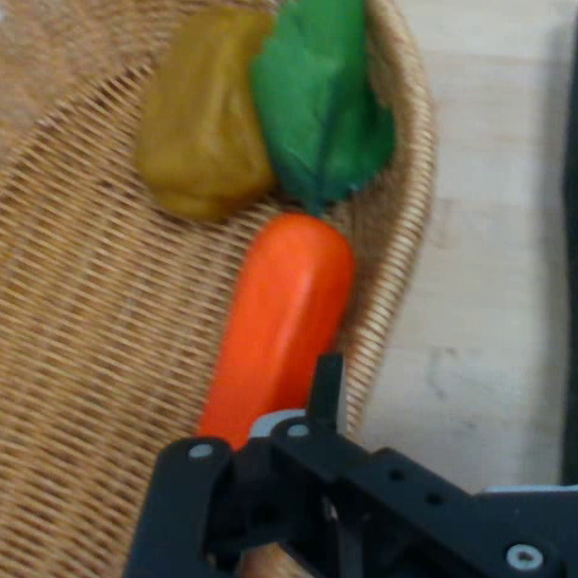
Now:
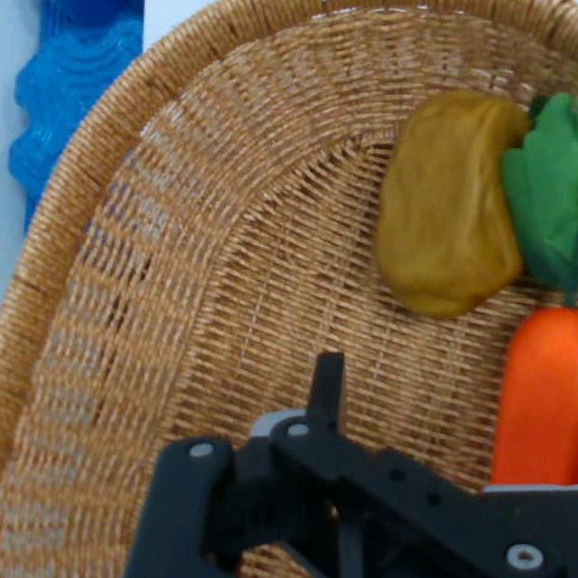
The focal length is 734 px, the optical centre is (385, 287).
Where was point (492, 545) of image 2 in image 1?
on the gripper
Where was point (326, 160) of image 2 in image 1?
[124, 74]
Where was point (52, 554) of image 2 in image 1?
out of view
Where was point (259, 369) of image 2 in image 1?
[32, 267]
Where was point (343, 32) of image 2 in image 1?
out of view
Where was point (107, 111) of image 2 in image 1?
out of view
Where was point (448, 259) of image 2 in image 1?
[192, 156]
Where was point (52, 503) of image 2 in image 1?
out of view
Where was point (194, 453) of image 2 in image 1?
on the gripper
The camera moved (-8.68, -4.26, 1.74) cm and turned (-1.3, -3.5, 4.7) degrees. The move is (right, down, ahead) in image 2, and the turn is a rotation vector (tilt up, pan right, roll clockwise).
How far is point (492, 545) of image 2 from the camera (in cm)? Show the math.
In image 1: it moves with the camera, so can't triangulate
Estimated depth: about 9.5 cm
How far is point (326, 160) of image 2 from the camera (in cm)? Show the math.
In image 1: (124, 74)
Lens distortion: small
Without the rotation = (124, 74) rotated by (1.3, 3.5, -4.7) degrees = (155, 80)
Disparity in x = 155 - 326 = -171 px
Pixels from centre = 155 - 385 = -230 px
Depth = (focal length * move right - pixels from centre * move ahead) / disparity = (734 * (-8.68) - (-230) * 1.74) / (-171) = (-6371.12 - (-400.2)) / (-171) = -5970.92 / (-171) = 34.9 cm
